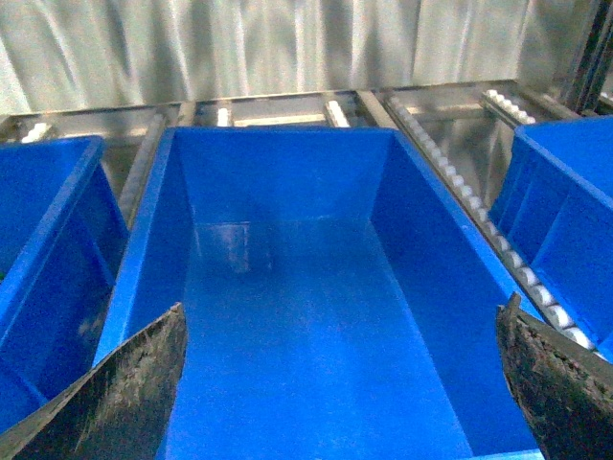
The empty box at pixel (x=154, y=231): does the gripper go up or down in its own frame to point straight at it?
For pointing at the empty box at pixel (x=154, y=231), the required vertical shift in the gripper frame is down.
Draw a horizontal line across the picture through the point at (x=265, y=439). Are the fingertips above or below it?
In the picture, the fingertips are above the point at (x=265, y=439).
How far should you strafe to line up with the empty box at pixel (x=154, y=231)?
The left/right displacement of the empty box at pixel (x=154, y=231) relative to the tool tip is 17.2 cm left.
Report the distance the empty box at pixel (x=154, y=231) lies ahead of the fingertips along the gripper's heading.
For the fingertips to be even with the empty box at pixel (x=154, y=231), the arm must advance 27.8 cm.
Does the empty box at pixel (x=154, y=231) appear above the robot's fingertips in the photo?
Yes.
